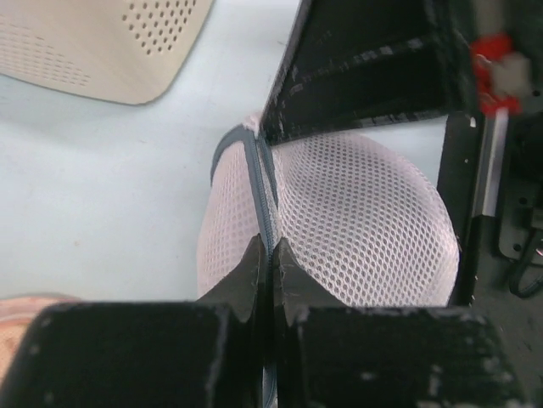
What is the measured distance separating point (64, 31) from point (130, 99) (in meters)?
0.099

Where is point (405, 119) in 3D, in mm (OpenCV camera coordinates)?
(44, -29, 111)

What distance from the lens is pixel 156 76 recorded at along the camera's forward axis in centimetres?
31.5

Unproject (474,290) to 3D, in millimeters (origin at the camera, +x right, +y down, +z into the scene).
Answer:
(169, 70, 277)

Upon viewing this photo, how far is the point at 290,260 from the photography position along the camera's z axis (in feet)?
0.366

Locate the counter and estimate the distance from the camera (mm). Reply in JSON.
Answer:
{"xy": [101, 195], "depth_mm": 333}

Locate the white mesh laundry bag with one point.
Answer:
(365, 229)

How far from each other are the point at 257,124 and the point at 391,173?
0.082 meters

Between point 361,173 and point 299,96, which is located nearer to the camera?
point 299,96

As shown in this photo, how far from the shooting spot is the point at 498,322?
0.270m

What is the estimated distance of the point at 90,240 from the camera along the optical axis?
1.068 ft

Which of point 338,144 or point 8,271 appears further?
point 8,271

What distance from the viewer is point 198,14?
1.095 ft

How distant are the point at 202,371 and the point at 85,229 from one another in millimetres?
348

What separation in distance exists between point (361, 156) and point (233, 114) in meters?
0.179

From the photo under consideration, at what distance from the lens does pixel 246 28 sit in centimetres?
35.0

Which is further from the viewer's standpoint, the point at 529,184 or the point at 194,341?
the point at 529,184

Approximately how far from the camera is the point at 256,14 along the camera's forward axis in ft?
1.155

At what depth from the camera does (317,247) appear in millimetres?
161
